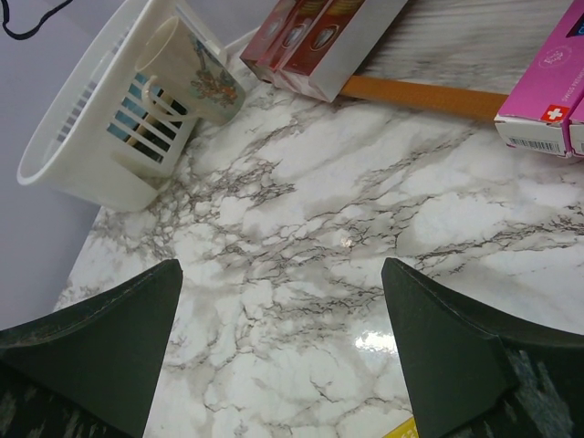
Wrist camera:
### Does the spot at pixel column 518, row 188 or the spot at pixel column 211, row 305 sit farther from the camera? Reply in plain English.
The spot at pixel column 211, row 305, it's more distant.

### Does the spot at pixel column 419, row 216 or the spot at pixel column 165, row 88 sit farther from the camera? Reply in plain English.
The spot at pixel column 165, row 88, it's more distant.

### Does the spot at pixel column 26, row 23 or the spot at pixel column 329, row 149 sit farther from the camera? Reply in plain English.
The spot at pixel column 26, row 23, it's more distant.

